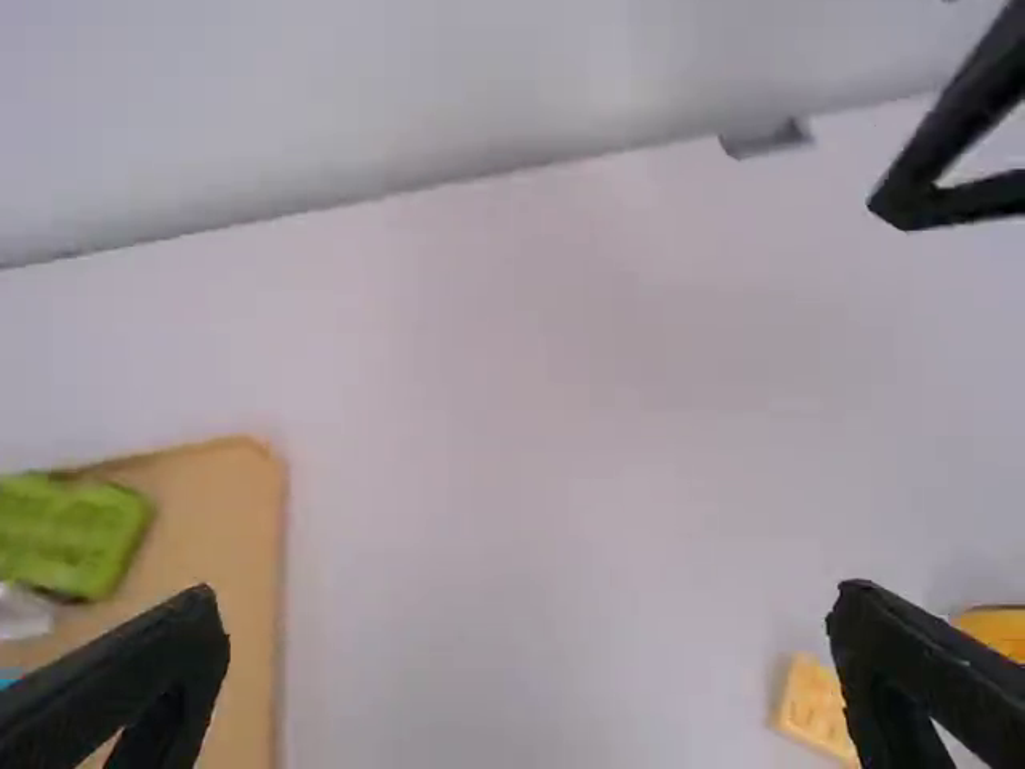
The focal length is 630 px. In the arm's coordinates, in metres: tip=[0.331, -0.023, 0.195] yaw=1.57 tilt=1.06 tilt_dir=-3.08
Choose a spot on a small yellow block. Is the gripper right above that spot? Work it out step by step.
Small yellow block: pixel (809, 716)
Spot straight below the gripper: (586, 749)
Offset right in the picture: about 0.096 m
Offset up in the picture: about 0.008 m
Picture right, in the arm's axes = (cos(yaw), sin(yaw)) = (cos(1.57), sin(1.57)) = (0.001, 1.000)
Picture up, in the arm's axes = (-sin(yaw), cos(yaw)) = (-1.000, 0.001)
Move = offset right * picture right + offset up * picture up = 0.096 * (0.001, 1.000) + 0.008 * (-1.000, 0.001) = (-0.008, 0.096) m
Target = tip + move = (0.331, -0.023) + (-0.008, 0.096) = (0.323, 0.073) m
Distance to move = sqrt((-0.008)^2 + 0.096^2) = 0.096 m
Lined up (within 0.02 m)? 0.096 >= 0.02, so no
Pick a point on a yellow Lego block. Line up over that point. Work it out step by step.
Yellow Lego block: pixel (995, 625)
Spot straight below the gripper: (586, 749)
Offset right in the picture: about 0.179 m
Offset up in the picture: about 0.041 m
Picture right, in the arm's axes = (cos(yaw), sin(yaw)) = (cos(1.57), sin(1.57)) = (0.001, 1.000)
Picture up, in the arm's axes = (-sin(yaw), cos(yaw)) = (-1.000, 0.001)
Move = offset right * picture right + offset up * picture up = 0.179 * (0.001, 1.000) + 0.041 * (-1.000, 0.001) = (-0.041, 0.179) m
Target = tip + move = (0.331, -0.023) + (-0.041, 0.179) = (0.290, 0.156) m
Distance to move = sqrt((-0.041)^2 + 0.179^2) = 0.184 m
Lined up before moving (within 0.02 m)? 0.184 >= 0.02, so no
